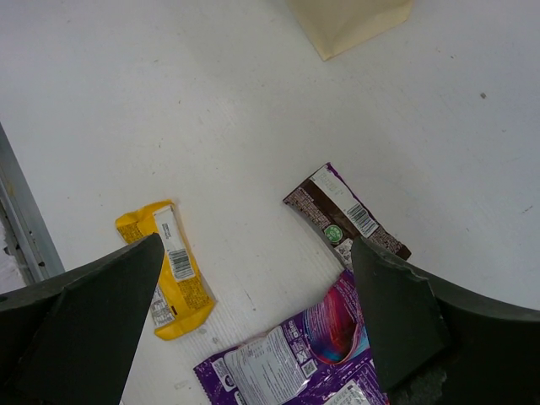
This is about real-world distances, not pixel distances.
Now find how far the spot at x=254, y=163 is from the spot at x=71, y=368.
I'd say 29.4 cm.
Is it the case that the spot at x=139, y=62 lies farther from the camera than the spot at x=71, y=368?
Yep
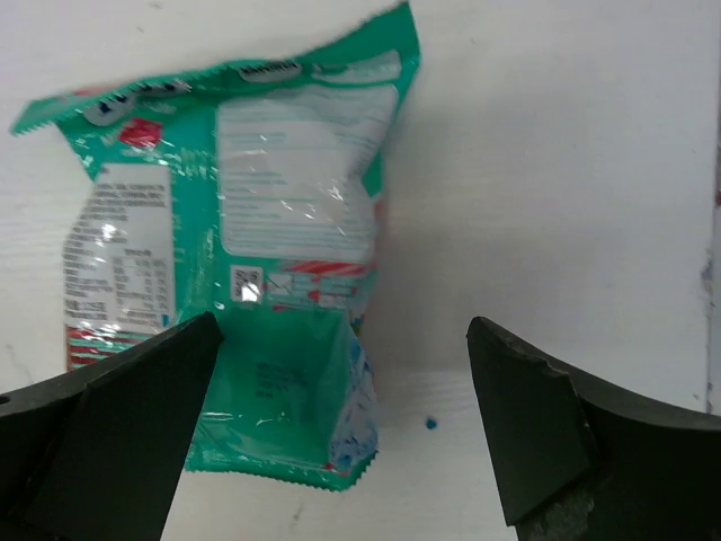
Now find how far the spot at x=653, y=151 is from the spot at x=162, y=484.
I'd say 18.6 cm.
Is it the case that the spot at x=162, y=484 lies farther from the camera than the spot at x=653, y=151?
Nope
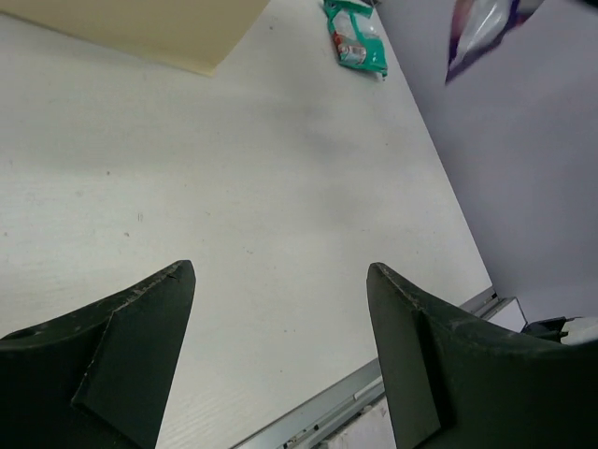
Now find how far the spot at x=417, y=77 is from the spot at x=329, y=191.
I'd say 51.8 cm.
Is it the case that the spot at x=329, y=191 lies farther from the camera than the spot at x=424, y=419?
Yep
